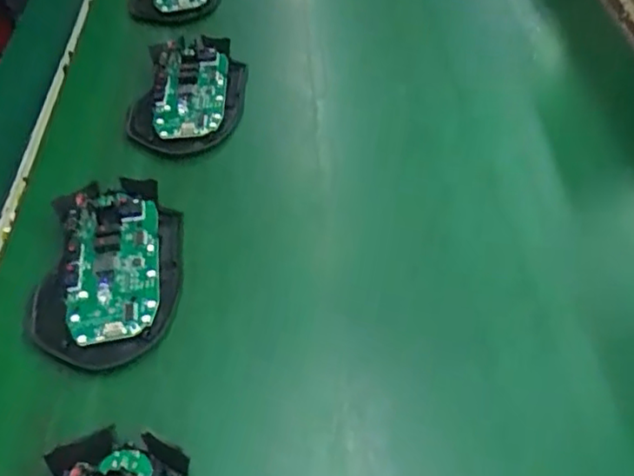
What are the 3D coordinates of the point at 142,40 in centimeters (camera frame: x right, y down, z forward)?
(-13.9, -15.7, 49.3)

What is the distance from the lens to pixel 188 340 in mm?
822

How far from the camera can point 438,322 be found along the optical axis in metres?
0.622

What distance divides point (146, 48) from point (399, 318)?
0.362 meters

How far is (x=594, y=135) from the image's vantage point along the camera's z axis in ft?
1.416

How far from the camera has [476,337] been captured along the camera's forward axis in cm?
59.6

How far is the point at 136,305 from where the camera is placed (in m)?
0.310

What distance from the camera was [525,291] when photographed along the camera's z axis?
0.506 m

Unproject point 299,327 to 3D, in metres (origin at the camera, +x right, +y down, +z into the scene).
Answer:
(-0.021, 0.108, 0.743)

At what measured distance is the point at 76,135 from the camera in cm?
47.4

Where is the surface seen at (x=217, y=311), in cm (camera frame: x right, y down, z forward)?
(-12.8, 9.4, 79.6)

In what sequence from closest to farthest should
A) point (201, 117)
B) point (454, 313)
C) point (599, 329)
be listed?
point (201, 117) < point (599, 329) < point (454, 313)

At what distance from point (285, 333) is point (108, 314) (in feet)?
1.484

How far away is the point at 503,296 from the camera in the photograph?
0.549m

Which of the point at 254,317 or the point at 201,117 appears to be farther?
the point at 254,317

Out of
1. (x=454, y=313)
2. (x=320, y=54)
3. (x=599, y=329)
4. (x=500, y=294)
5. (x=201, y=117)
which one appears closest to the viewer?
(x=201, y=117)

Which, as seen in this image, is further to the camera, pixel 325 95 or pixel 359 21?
pixel 325 95

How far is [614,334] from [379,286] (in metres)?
0.251

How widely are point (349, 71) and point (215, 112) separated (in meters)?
0.646

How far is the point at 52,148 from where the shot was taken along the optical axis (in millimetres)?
479

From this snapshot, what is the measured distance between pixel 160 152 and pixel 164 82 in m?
0.084

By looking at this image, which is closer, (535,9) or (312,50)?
(535,9)

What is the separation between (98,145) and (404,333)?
364mm
